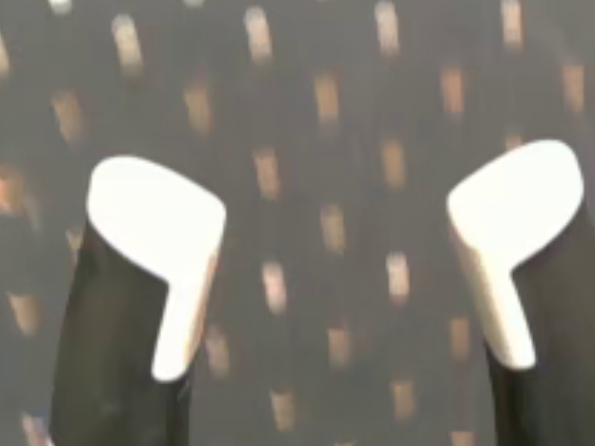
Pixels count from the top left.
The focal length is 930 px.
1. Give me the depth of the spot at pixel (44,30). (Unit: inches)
7.0 in.
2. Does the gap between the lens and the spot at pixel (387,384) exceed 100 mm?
Yes.
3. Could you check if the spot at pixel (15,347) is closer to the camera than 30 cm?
Yes.
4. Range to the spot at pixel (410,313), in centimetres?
19.7 cm.
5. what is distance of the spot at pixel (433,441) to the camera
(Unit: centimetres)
20.4 cm.
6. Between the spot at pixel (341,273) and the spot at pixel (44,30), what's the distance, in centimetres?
7.6 cm.
